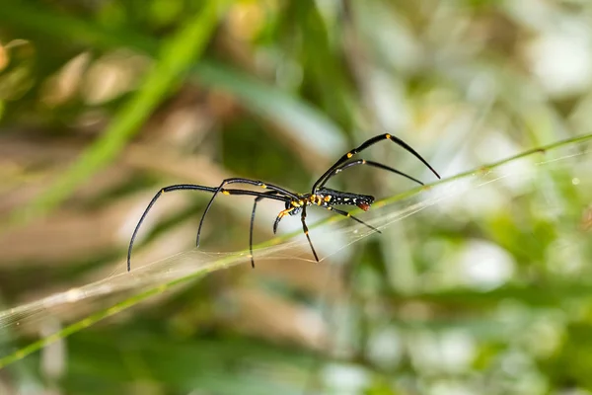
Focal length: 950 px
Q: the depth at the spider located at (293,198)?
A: 33.8cm
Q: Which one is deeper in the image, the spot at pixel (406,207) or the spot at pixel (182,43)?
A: the spot at pixel (182,43)
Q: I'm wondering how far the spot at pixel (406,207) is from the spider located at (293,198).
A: 5.5cm
